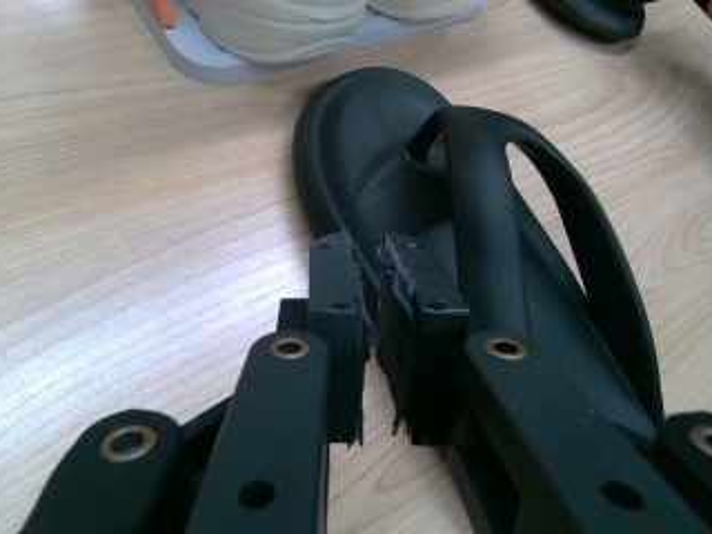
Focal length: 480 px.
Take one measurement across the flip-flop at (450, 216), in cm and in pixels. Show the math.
True size ≈ 17.5 cm
Opposite edges: (293, 139), (643, 311)
Size in pixels = sqrt((643 - 293)^2 + (311 - 139)^2) = 390 px
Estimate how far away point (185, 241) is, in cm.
20.7
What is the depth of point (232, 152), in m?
0.233
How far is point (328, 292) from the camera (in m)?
0.086
